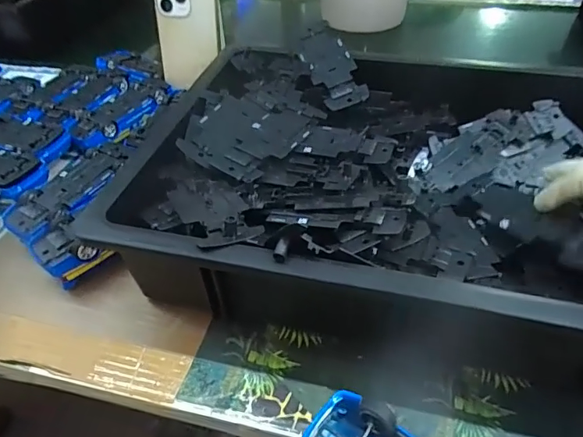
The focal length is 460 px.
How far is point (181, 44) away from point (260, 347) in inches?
15.10

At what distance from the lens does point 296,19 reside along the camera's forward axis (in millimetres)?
1004

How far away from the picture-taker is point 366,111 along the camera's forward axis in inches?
19.10

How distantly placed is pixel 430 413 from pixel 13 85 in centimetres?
61.9

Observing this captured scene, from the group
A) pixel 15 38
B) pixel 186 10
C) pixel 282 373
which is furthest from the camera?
pixel 15 38

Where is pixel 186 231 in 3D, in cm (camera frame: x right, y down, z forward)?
(-7.6, 0.9, 32.7)

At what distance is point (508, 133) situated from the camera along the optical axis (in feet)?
1.429

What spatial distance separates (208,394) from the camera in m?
0.317

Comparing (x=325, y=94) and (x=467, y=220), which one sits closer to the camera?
(x=467, y=220)

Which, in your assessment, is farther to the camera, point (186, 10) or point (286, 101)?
point (186, 10)

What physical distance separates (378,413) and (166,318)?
0.195 metres

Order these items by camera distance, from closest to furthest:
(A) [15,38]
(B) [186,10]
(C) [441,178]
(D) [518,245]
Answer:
(D) [518,245]
(C) [441,178]
(B) [186,10]
(A) [15,38]

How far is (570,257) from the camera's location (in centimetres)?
32.8

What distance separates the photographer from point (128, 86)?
1.866 ft

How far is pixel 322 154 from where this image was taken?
1.255 ft

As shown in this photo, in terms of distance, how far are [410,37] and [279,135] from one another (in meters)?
0.713

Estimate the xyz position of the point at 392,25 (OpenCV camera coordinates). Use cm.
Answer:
(17.6, -33.5, 79.2)

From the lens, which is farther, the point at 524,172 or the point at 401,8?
the point at 401,8

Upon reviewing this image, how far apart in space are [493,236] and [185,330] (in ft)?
0.853

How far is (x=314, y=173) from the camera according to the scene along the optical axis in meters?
0.363

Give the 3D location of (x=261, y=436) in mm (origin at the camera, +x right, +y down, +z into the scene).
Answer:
(-20, 143, 300)

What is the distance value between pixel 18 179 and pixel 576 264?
19.05 inches

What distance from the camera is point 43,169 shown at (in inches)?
18.01
